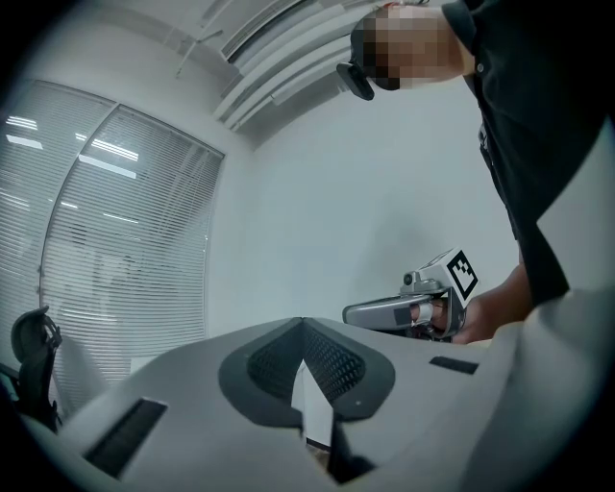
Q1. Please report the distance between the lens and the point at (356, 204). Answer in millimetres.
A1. 735 mm from the camera.

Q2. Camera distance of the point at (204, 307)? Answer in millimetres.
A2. 889 mm from the camera.

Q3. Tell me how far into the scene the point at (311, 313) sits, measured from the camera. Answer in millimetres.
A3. 748 mm, roughly.

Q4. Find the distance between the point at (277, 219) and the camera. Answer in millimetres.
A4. I'd estimate 1035 mm.

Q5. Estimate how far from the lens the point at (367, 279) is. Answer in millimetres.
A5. Roughly 639 mm from the viewpoint.

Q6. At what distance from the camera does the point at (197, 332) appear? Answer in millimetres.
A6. 794 mm or so.

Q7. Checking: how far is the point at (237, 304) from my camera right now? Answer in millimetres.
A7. The depth is 1124 mm.

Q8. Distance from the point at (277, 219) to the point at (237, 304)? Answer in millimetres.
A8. ~791 mm

